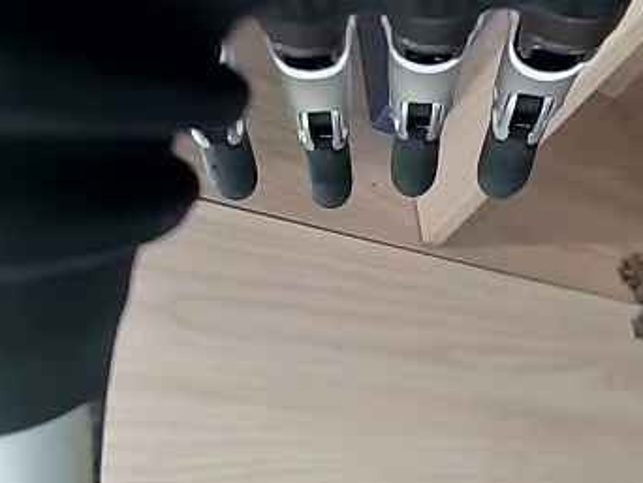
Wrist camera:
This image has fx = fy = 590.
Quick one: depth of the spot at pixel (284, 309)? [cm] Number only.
44.4
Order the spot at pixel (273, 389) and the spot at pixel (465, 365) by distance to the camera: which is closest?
spot at pixel (273, 389)
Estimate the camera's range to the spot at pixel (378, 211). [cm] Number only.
52.4
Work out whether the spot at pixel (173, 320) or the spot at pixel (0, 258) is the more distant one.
spot at pixel (173, 320)
